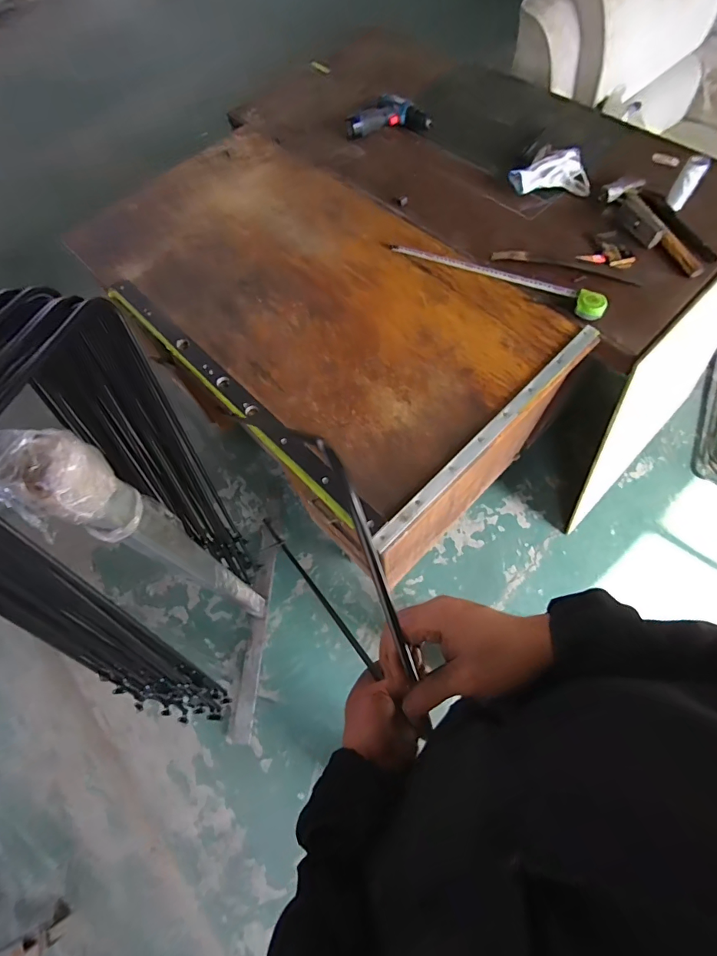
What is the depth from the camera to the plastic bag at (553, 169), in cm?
106.5
